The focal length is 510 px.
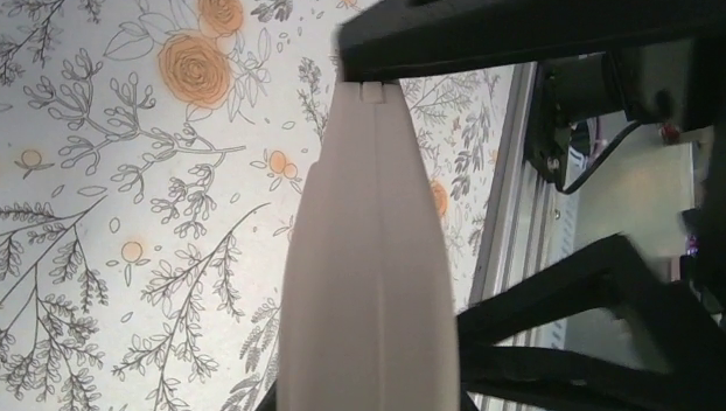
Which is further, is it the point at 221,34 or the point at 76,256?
the point at 221,34

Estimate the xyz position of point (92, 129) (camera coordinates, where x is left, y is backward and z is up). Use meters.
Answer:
(0.117, -0.214, 0.033)

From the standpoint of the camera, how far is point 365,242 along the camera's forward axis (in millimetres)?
65

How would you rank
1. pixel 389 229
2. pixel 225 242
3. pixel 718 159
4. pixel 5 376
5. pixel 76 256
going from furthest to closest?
pixel 225 242 → pixel 76 256 → pixel 5 376 → pixel 718 159 → pixel 389 229

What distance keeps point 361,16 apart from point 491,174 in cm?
37.6

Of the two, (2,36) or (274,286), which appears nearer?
(2,36)

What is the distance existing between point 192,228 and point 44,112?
0.080 meters

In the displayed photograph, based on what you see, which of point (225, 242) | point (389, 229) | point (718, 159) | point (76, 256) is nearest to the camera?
point (389, 229)

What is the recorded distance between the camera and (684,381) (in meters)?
0.127

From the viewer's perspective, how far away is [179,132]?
24.3 centimetres

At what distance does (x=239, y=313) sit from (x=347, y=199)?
0.205m

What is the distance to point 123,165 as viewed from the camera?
0.222m

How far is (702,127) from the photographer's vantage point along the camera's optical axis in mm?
125

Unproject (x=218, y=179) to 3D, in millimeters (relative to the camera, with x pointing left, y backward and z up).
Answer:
(73, -255, 14)

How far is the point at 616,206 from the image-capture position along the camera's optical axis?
64.2 cm

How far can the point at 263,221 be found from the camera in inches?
10.69

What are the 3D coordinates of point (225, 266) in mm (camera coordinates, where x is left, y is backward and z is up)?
(69, -253, -30)

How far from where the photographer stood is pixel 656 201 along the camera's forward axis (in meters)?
0.767

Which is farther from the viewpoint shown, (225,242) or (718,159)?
(225,242)

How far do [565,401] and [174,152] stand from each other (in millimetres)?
194

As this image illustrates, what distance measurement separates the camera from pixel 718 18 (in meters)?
0.064

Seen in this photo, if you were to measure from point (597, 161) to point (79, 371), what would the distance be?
549mm
